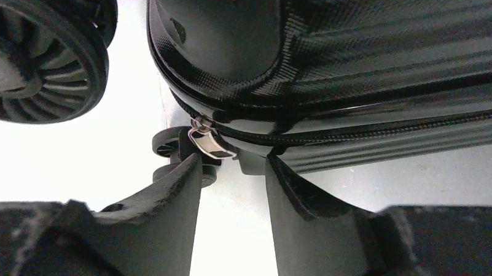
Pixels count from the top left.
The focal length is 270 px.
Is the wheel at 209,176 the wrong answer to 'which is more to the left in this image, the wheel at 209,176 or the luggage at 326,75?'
No.
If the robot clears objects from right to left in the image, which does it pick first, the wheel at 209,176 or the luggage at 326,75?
The luggage.
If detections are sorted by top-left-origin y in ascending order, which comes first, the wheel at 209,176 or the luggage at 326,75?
The luggage.
